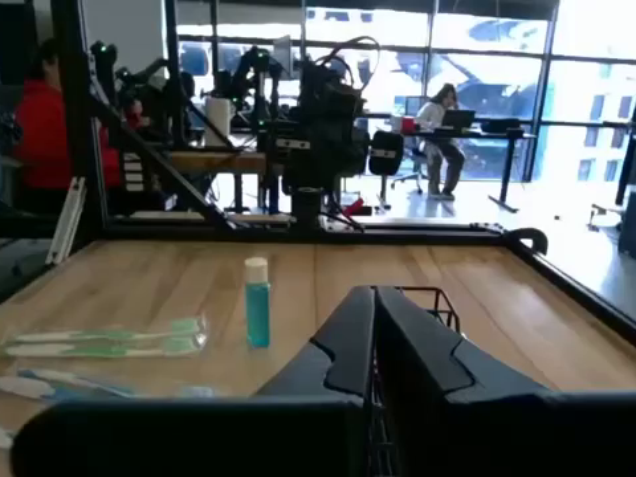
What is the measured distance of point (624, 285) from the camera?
101.63 inches

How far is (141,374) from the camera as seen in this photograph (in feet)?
1.317

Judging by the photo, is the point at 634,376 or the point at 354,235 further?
the point at 354,235

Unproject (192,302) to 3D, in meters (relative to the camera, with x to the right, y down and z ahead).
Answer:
(-0.154, 0.079, 0.540)

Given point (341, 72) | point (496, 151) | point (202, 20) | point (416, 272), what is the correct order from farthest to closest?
point (496, 151)
point (202, 20)
point (416, 272)
point (341, 72)

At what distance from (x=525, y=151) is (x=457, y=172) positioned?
857 mm

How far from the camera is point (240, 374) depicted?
0.406 meters

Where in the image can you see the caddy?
(428, 308)

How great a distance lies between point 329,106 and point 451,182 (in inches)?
149.78

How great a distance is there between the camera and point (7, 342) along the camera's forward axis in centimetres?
44.6

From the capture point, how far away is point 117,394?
372 millimetres

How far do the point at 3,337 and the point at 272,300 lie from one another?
284mm

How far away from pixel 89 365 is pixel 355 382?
0.427m

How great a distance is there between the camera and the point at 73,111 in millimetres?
684

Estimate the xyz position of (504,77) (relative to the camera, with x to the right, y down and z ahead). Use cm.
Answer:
(187.7, -162.1, 418.7)

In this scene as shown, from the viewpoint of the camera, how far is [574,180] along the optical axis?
4.333 metres

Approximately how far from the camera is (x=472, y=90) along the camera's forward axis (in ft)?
13.930

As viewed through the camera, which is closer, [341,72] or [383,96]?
[341,72]
